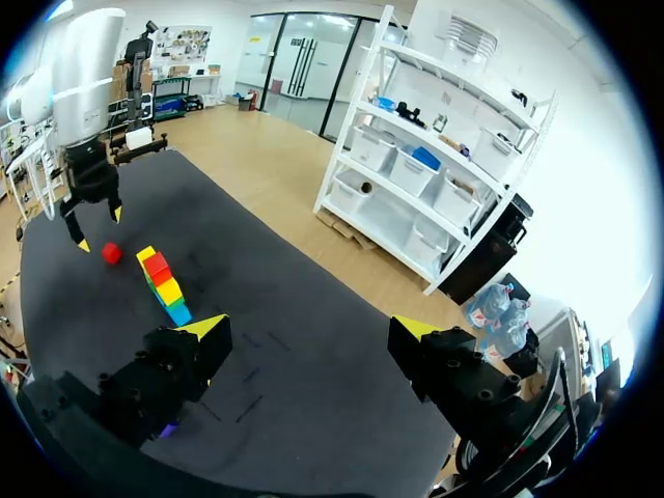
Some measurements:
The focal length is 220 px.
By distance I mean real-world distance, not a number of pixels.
The straight-line distance between pixel (142, 198) and pixel (246, 131) is 2.79 meters.
The depth at pixel (233, 117) is 3.04 meters.
The estimated distance from pixel (394, 216) to pixel (331, 199) is 0.59 meters.
In the real scene, pixel (233, 117) and pixel (329, 97) are separated by 1.59 meters, point to point.
The depth of pixel (400, 97) is 1.36 meters.
In this image, the depth of pixel (331, 199) is roughly 1.71 meters.
